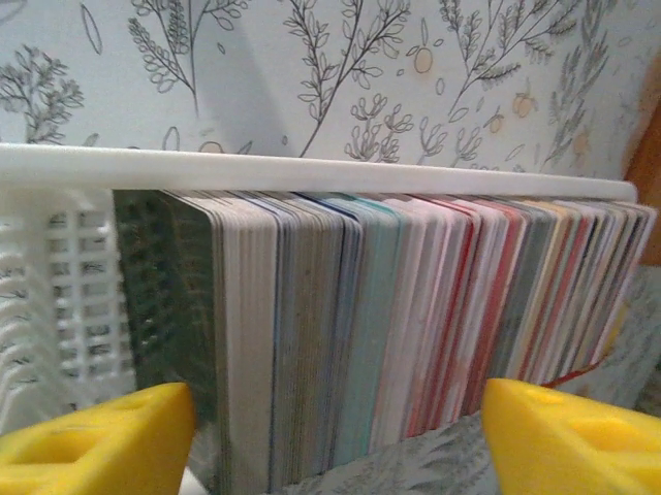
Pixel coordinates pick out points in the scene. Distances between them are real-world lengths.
Straight-line distance, the spot at (604, 317) to the spot at (230, 305): 188 mm.
Seen from the camera, the spot at (342, 321) lies at a depth of 104 mm.
Given the spot at (604, 317) and the spot at (285, 68), the farther one from the lens is the spot at (604, 317).
The range from the camera to the spot at (320, 335) is 101 mm.
Between the spot at (328, 268) and the spot at (381, 481), the greater distance from the camera belongs to the spot at (381, 481).
The range from the camera to the spot at (230, 305) is 84 mm.
From the spot at (328, 268) to the spot at (342, 321) it is 17 mm.
